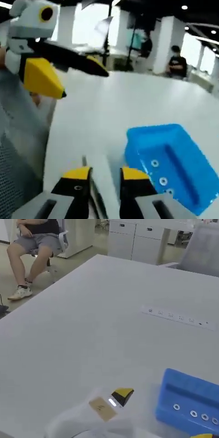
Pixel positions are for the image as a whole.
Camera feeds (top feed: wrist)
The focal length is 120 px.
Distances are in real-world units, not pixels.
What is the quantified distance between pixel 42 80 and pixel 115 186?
0.542 ft

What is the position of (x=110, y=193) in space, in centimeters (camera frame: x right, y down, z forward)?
(0.2, 12.1, 13.5)

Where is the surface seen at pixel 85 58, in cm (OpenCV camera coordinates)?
(-3.9, -8.4, 17.7)

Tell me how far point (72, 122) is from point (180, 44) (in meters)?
4.111

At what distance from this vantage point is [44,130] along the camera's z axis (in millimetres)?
224

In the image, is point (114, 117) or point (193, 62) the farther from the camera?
point (193, 62)

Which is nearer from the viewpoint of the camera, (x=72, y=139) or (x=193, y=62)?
(x=72, y=139)

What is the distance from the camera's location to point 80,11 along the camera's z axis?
2.688m

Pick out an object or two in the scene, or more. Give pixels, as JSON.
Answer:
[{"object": "tweezers", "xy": [92, 190]}]

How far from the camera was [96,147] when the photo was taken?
0.208 metres

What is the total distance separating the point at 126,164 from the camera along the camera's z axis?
18.2cm

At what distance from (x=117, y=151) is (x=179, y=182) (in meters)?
0.134

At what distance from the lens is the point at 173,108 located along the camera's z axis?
383 mm

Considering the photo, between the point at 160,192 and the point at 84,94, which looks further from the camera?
the point at 84,94

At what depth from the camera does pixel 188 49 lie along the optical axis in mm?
3515

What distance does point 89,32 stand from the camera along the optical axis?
3.159 meters

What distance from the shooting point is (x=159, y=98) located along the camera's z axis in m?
0.442

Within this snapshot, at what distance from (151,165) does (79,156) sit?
0.420 feet
